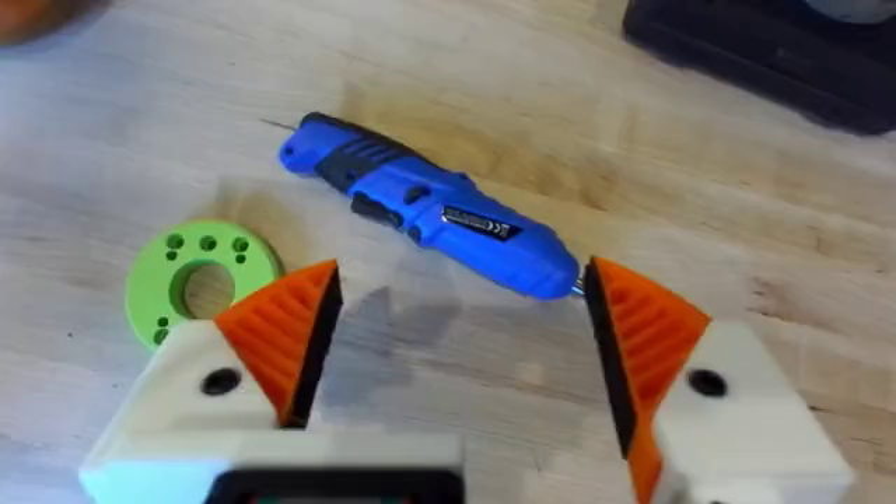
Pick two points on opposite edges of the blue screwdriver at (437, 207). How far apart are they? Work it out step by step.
True size ~ 5.2 cm
Endpoints: (418, 245), (455, 172)
Size in pixels = sqrt((455 - 418)**2 + (245 - 172)**2) = 82 px
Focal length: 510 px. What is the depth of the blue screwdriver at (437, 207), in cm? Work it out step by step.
Depth = focal length * true size / size in pixels = 510 * 5.2 / 82 = 32.3 cm
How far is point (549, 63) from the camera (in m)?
0.39
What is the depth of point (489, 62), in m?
0.39
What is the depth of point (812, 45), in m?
0.35
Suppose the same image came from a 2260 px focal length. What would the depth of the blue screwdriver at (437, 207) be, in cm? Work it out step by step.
Depth = focal length * true size / size in pixels = 2260 * 5.2 / 82 = 143.3 cm
